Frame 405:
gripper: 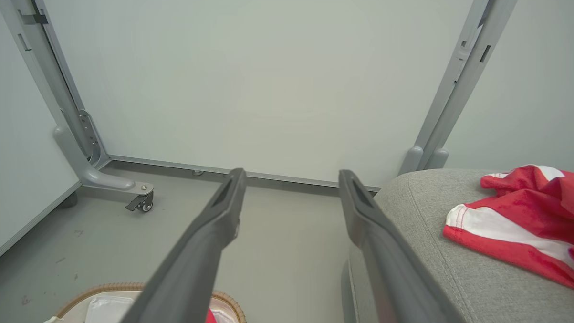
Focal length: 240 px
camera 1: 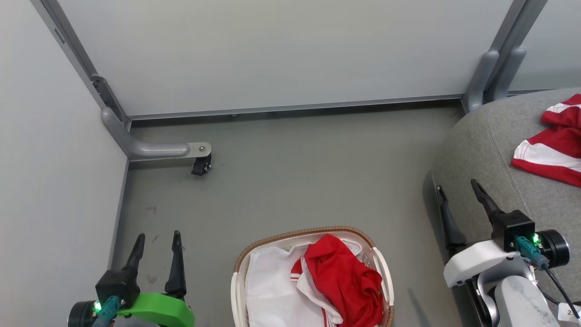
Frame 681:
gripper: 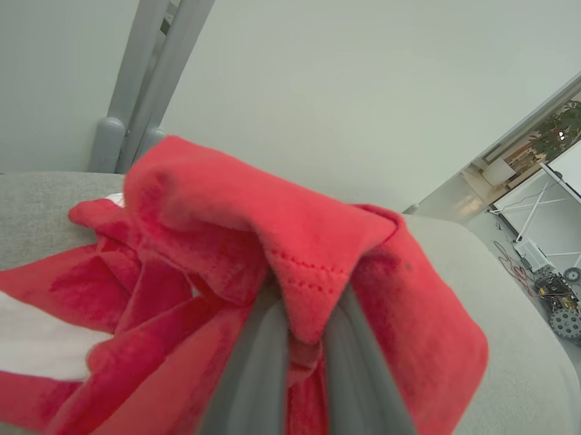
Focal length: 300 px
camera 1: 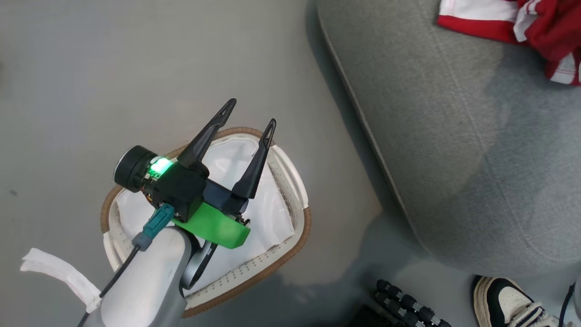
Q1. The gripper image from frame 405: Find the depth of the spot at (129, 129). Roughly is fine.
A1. around 682 millimetres

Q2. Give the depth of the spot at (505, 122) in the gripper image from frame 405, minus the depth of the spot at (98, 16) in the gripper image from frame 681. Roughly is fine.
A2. 202 millimetres

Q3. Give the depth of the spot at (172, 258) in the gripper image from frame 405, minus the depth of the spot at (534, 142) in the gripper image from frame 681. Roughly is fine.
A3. -3513 millimetres

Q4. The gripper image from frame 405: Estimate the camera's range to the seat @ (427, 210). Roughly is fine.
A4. around 308 millimetres

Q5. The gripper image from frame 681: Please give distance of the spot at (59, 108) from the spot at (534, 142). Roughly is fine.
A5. around 4697 millimetres

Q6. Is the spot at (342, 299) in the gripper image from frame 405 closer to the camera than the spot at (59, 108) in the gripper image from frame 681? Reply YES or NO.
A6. NO

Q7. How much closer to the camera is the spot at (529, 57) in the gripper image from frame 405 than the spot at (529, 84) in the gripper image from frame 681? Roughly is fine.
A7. 287 millimetres

